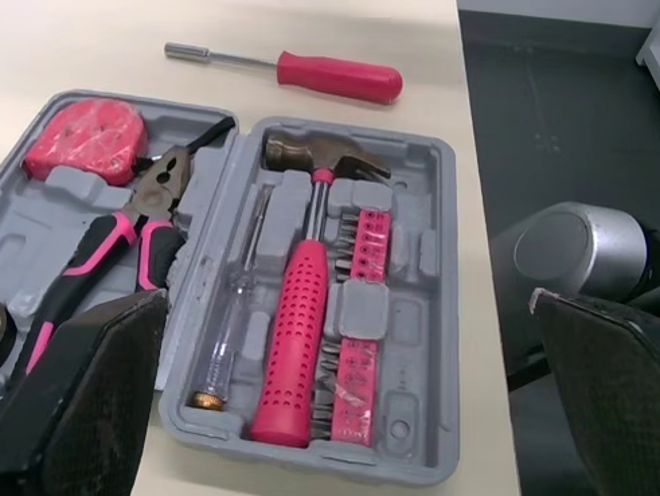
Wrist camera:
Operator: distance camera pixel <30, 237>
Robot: 264 millimeters
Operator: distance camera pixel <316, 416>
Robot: 216 millimeters
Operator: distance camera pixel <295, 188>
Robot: 288 millimeters
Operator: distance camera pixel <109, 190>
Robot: 285 millimeters
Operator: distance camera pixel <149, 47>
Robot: 390 millimeters
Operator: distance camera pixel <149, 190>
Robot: 281 millimeters
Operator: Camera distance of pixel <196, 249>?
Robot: 257 millimeters
